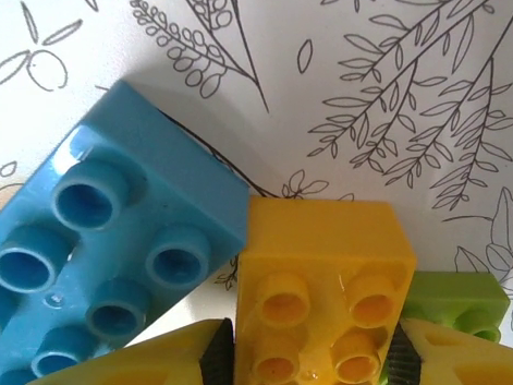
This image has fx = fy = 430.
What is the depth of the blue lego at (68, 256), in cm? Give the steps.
Physical size ≈ 3.0 cm
Endpoints: (8, 202), (147, 326)
Apparent size = √((147 − 8)² + (326 − 202)²) = 186 px
Distance = focal length × physical size / apparent size = 430 × 3.0 / 186 = 6.9 cm
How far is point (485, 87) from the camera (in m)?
0.081
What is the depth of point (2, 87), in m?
0.073
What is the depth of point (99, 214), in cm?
6.3
